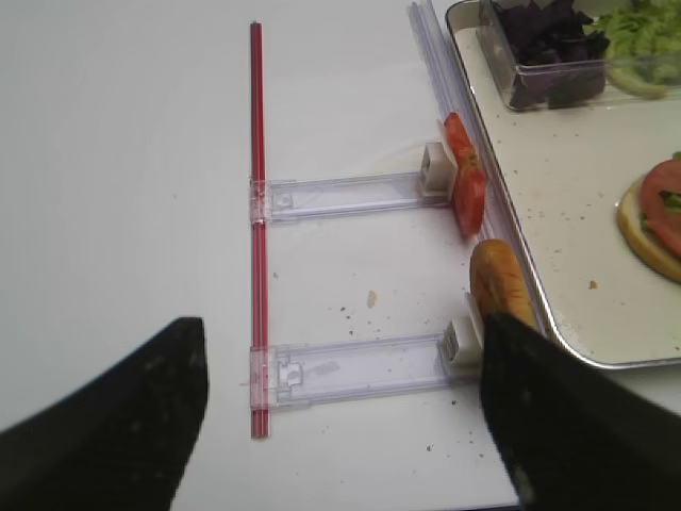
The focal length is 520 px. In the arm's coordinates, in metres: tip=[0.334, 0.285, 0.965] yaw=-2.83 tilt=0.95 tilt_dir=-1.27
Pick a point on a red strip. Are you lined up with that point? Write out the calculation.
Red strip: pixel (259, 415)
Spot straight below the gripper: (335, 483)
Offset right in the picture ~ -0.047 m
Offset up in the picture ~ 0.037 m
Picture right, in the arm's axes = (cos(yaw), sin(yaw)) = (cos(-2.83), sin(-2.83)) = (-0.952, -0.307)
Picture up, in the arm's axes = (-sin(yaw), cos(yaw)) = (0.307, -0.952)
Move = offset right * picture right + offset up * picture up = -0.047 * (-0.952, -0.307) + 0.037 * (0.307, -0.952) = (0.056, -0.021) m
New position = tip + move = (0.334, 0.285) + (0.056, -0.021) = (0.390, 0.264) m
Distance to move = sqrt(0.056**2 + (-0.021)**2) = 0.060 m
Lined up (within 0.02 m)? 0.060 >= 0.02, so no
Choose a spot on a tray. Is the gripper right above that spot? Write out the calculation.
Tray: pixel (607, 308)
Spot straight below the gripper: (335, 483)
Offset right in the picture ~ 0.181 m
Offset up in the picture ~ 0.105 m
Picture right, in the arm's axes = (cos(yaw), sin(yaw)) = (cos(-2.83), sin(-2.83)) = (-0.952, -0.307)
Picture up, in the arm's axes = (-sin(yaw), cos(yaw)) = (0.307, -0.952)
Move = offset right * picture right + offset up * picture up = 0.181 * (-0.952, -0.307) + 0.105 * (0.307, -0.952) = (-0.140, -0.156) m
New position = tip + move = (0.334, 0.285) + (-0.140, -0.156) = (0.194, 0.129) m
Distance to move = sqrt((-0.140)**2 + (-0.156)**2) = 0.210 m
Lined up (within 0.02 m)? 0.210 >= 0.02, so no
